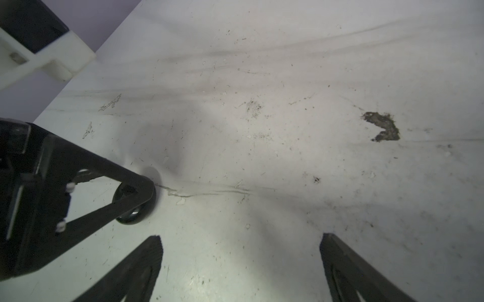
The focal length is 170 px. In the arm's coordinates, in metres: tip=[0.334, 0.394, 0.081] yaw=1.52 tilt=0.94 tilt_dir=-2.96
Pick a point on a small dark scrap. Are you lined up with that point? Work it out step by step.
Small dark scrap: at (382, 121)
Going straight down, the gripper lands at: (260, 241)
Error right in the picture ≈ 0.114 m
Error up in the picture ≈ 0.092 m
Picture right, in the arm's axes = (cos(yaw), sin(yaw)) = (cos(1.52), sin(1.52)) = (0.051, 0.999)
Picture up, in the arm's axes = (-sin(yaw), cos(yaw)) = (-0.999, 0.051)
Move = error right × picture right + error up × picture up = 0.114 × (0.051, 0.999) + 0.092 × (-0.999, 0.051) = (-0.086, 0.119) m
New position = tip + move = (0.334, 0.394) + (-0.086, 0.119) = (0.248, 0.513) m
Length of the move = √((-0.086)² + 0.119²) = 0.147 m
Lined up (within 0.02 m)? 0.147 ≥ 0.02, so no
